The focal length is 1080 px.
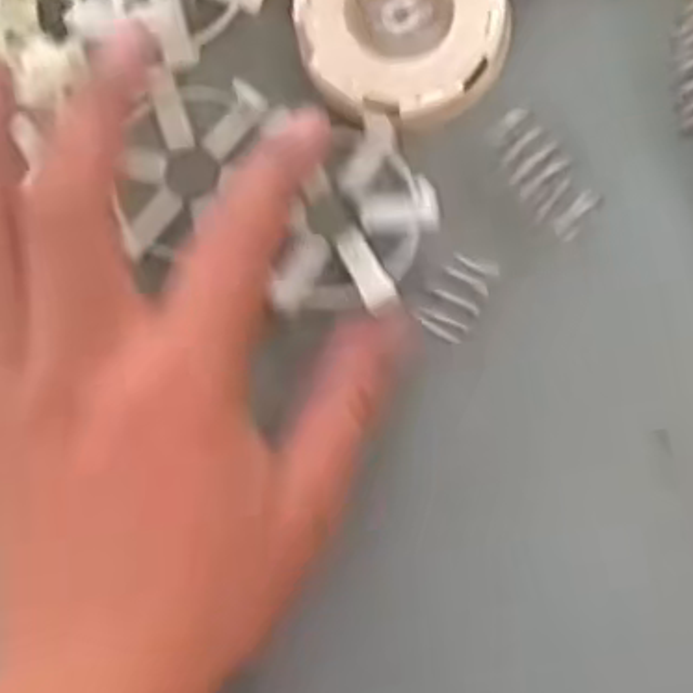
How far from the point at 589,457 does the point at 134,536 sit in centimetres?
13.0

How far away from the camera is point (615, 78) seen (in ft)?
1.04

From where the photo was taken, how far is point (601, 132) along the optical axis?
31.9 centimetres

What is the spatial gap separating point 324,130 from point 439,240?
46 millimetres

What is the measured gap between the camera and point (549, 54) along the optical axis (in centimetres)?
31.9

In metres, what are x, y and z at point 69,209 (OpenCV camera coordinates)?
(-0.067, -0.035, 0.278)

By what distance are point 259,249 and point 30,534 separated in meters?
0.09

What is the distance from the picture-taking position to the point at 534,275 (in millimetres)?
319

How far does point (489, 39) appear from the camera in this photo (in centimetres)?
30.3

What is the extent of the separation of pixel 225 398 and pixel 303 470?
3.0 cm

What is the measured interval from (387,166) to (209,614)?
13.2 centimetres

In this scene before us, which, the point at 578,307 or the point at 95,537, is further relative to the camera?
the point at 578,307

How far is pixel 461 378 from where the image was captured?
318 millimetres

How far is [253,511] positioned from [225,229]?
7.2 cm

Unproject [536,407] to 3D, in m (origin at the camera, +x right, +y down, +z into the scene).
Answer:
(0.057, 0.018, 0.322)

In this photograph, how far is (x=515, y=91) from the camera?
1.048 ft

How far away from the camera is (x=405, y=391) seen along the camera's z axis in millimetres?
314

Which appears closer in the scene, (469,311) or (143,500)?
(143,500)

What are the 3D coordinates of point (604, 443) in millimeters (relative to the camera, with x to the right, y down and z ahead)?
(78, 29, 323)

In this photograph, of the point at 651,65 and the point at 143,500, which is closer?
the point at 143,500

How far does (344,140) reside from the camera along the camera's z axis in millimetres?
321
